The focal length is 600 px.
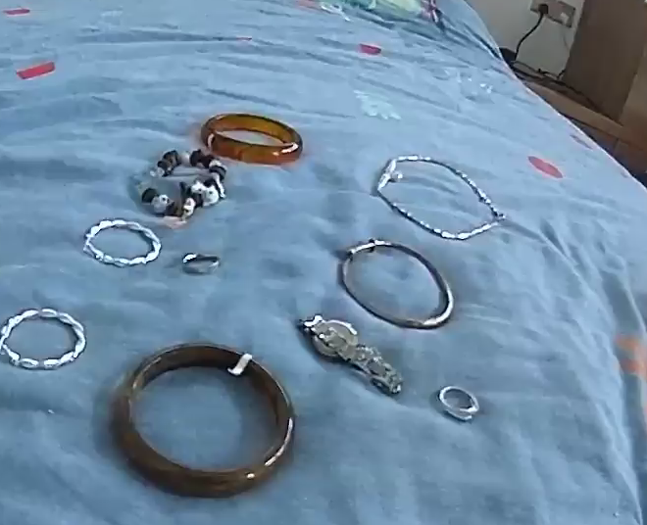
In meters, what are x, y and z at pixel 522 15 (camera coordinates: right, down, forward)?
(0.747, -0.897, 1.939)

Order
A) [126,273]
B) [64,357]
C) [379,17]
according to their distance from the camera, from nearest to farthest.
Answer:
[64,357]
[126,273]
[379,17]

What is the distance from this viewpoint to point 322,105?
0.59m

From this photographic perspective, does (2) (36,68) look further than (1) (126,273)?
Yes

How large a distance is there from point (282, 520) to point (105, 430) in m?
0.08

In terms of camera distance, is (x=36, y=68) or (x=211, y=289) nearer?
(x=211, y=289)

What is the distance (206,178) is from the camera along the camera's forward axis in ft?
1.28

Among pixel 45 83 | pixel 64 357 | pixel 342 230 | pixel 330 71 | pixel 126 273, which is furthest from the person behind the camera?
pixel 330 71

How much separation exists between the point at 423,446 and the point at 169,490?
11.3cm

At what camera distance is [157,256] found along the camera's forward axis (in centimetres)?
31.8

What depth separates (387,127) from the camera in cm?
58.8

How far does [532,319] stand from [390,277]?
0.09m

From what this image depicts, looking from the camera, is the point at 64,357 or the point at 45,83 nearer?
the point at 64,357

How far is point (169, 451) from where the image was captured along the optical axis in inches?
8.64

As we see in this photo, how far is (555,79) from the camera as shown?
6.521ft

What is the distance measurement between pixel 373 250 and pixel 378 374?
0.10 m

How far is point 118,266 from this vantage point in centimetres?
30.2

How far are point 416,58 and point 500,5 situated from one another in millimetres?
1188

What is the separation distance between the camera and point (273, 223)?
0.37 metres

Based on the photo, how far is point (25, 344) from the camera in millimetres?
243

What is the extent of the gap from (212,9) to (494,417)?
2.873ft

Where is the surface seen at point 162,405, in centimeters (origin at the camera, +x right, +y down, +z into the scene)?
(-6.6, 5.9, 23.7)

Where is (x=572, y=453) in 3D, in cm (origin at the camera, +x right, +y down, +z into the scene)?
(13.1, 8.4, 27.8)
